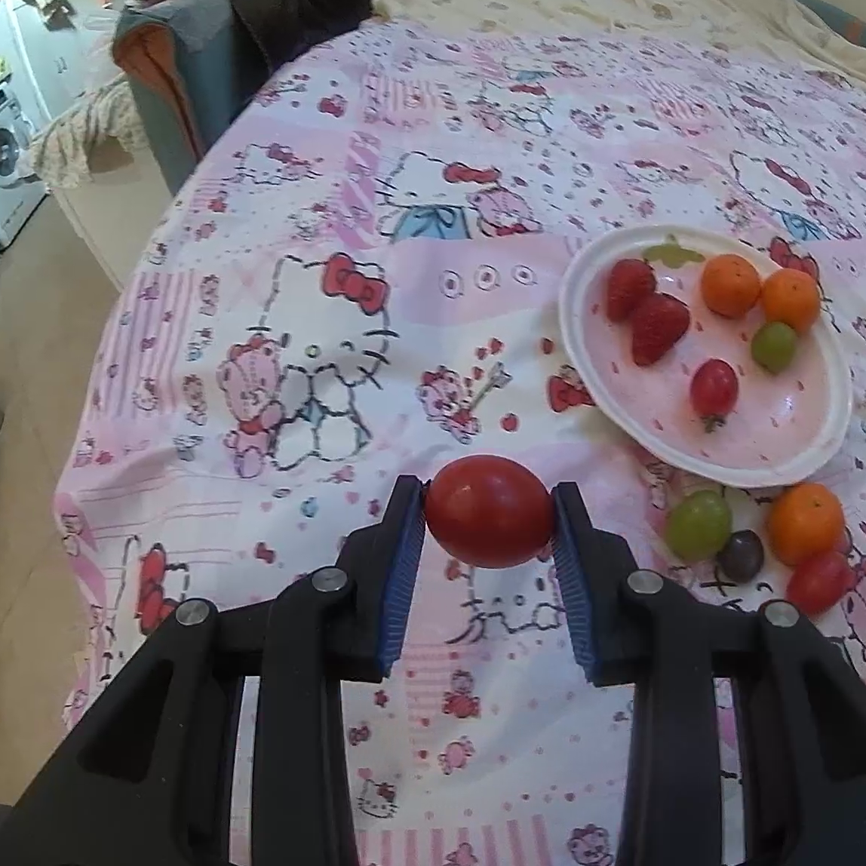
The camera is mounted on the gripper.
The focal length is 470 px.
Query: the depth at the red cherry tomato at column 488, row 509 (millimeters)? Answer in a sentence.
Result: The red cherry tomato at column 488, row 509 appears at a camera distance of 105 mm.
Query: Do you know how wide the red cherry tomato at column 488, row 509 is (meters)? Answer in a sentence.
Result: The red cherry tomato at column 488, row 509 is roughly 0.031 m across.
